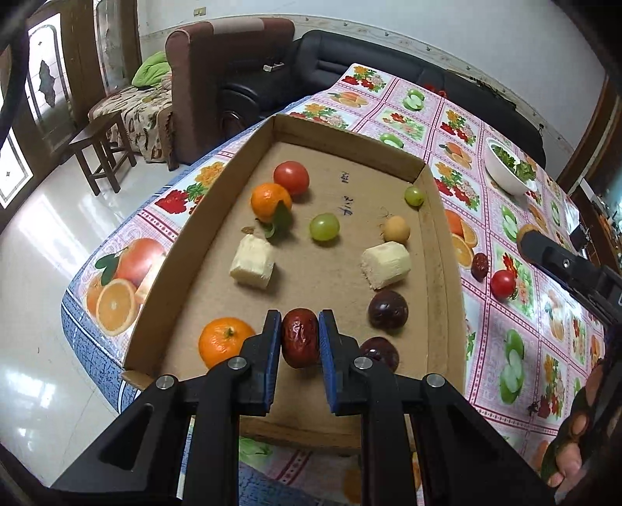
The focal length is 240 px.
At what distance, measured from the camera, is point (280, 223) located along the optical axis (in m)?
0.18

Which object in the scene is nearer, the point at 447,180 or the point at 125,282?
the point at 125,282

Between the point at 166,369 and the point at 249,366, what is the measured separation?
0.09m

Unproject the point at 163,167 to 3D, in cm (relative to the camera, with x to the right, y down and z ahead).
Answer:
(-95.0, -61.9, 141.0)

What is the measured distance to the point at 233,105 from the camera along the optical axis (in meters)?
1.11

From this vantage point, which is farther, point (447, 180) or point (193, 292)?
point (447, 180)

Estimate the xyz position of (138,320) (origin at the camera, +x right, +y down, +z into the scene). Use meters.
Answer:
(-0.091, 0.036, 0.110)

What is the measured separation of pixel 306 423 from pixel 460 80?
5.721ft

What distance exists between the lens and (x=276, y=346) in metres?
0.10

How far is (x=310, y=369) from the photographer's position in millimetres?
145

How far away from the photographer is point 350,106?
1.278ft

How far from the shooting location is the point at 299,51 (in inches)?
45.38

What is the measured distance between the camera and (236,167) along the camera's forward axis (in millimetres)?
206

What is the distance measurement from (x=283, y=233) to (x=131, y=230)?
0.15m

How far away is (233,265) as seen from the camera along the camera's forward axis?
0.494 ft

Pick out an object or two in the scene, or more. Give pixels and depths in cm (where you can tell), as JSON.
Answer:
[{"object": "tomato", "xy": [290, 177], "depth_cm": 20.8}, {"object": "brown armchair", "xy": [218, 78], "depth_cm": 100.1}, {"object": "cardboard tray", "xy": [435, 249], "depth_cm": 20.3}, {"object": "wrinkled red date", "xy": [300, 337], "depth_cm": 10.9}, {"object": "wooden stool", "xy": [103, 152]}]

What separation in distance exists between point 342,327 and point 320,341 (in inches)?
2.32

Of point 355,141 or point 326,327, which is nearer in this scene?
point 326,327
